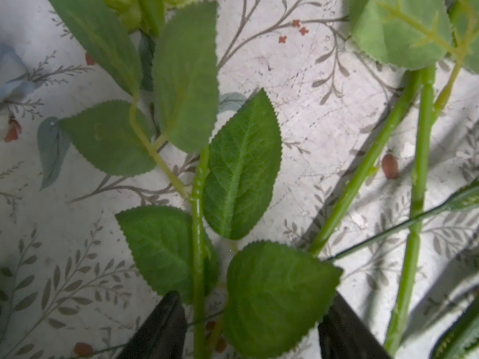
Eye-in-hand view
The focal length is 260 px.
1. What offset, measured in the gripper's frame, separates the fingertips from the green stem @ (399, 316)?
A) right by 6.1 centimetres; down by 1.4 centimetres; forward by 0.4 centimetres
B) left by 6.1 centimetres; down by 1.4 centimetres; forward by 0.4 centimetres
A
